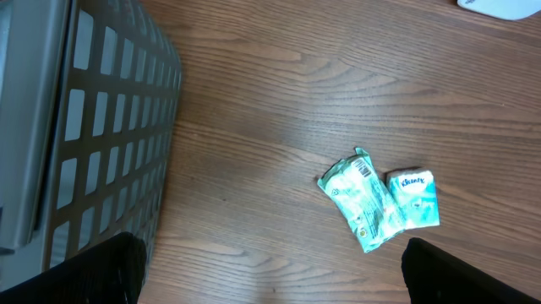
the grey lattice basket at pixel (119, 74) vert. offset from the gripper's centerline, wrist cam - Up by 0.041 m.
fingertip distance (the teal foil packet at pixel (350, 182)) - 0.281 m.
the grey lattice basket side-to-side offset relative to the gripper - Left by 0.096 m.
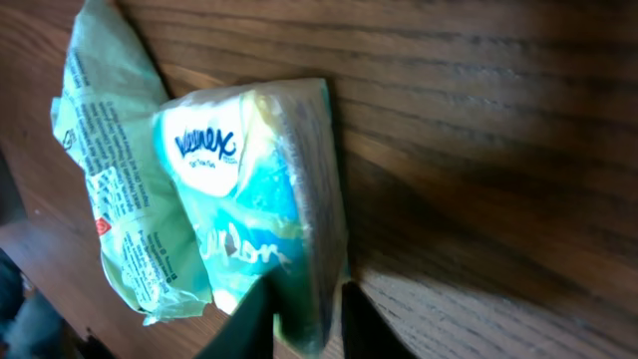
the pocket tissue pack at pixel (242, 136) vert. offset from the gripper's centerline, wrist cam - Up by 0.049 m.
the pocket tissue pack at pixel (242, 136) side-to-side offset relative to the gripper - Left by 0.017 m.
